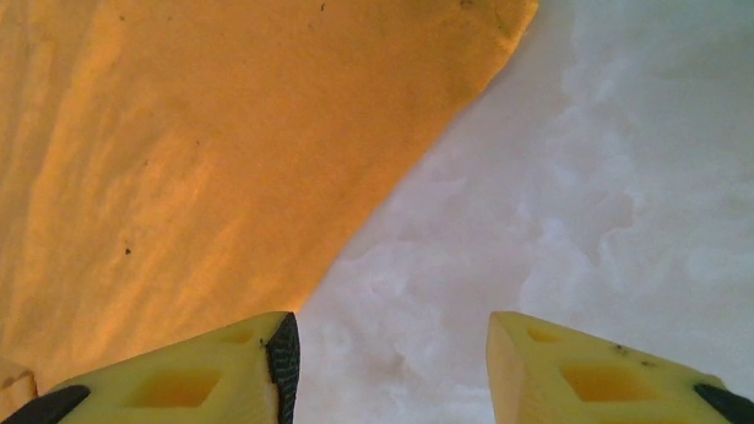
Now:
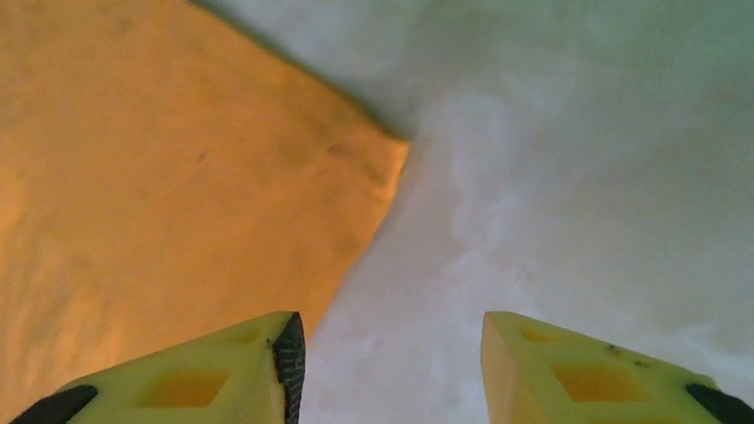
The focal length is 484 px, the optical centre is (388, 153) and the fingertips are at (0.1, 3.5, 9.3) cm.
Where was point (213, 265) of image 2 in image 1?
[319, 107]
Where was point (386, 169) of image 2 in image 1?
[515, 22]
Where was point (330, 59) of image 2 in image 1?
out of view
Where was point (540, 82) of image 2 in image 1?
out of view
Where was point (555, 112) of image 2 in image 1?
out of view
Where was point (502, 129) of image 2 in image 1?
out of view
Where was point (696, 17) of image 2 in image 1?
out of view
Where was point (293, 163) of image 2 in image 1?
[418, 16]
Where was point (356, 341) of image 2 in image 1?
[451, 179]
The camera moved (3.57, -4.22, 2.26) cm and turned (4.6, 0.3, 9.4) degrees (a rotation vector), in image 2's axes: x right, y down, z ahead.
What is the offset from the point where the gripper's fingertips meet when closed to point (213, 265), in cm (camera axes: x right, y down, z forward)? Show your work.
In image 1: (319, 107)
Lens distortion: small
Without the rotation = (319, 107) rotated by (-4.6, -0.3, -9.4) degrees = (313, 158)
Shift in y = 158 − 265 = -107 px
Pixels from centre = 158 − 153 = 5 px
Depth = (focal length × move down − pixels from centre × move ahead) ÷ shift = (484 × (-4.22) − 5 × 2.26) ÷ (-107) = (-2042.48 − 11.3) ÷ (-107) = -2053.78 ÷ (-107) = 19.2 cm
Right of the camera = (x − centre x) × depth ÷ focal length = (213 − 388) × 19.2 ÷ 484 = -6.9 cm
Down from the camera = (y − centre y) × depth ÷ focal length = (265 − 153) × 19.2 ÷ 484 = 4.4 cm
Offset = (right, down, depth) − fingertips = (-6.9, 4.4, 19.2) − (0.1, 3.5, 9.3) = (-7.0, 0.9, 9.9) cm
Is that point where the fingertips would close? no
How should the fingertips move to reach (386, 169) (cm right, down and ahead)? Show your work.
In image 1: (515, 22)
Lens distortion: small
Without the rotation = (515, 22) rotated by (-4.6, -0.3, -9.4) degrees = (490, 45)
Shift in y = 45 − 169 = -124 px
Pixels from centre = 45 − 153 = -108 px
Depth = (focal length × move down − pixels from centre × move ahead) ÷ shift = (484 × (-4.22) − (-108) × 2.26) ÷ (-124) = (-2042.48 − (-244.08)) ÷ (-124) = -1798.4 ÷ (-124) = 14.5 cm
Right of the camera = (x − centre x) × depth ÷ focal length = (386 − 388) × 14.5 ÷ 484 = -0.1 cm
Down from the camera = (y − centre y) × depth ÷ focal length = (169 − 153) × 14.5 ÷ 484 = 0.5 cm
Offset = (right, down, depth) − fingertips = (-0.1, 0.5, 14.5) − (0.1, 3.5, 9.3) = (-0.2, -3.0, 5.2) cm
Is that point where the fingertips would close? no
